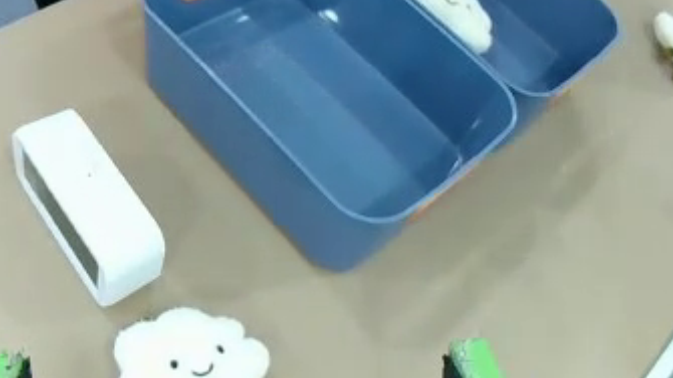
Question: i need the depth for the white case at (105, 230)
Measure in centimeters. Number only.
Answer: 46.5

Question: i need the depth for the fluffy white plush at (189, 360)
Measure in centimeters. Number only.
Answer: 45.1

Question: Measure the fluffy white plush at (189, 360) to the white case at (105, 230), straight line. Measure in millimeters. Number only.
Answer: 100

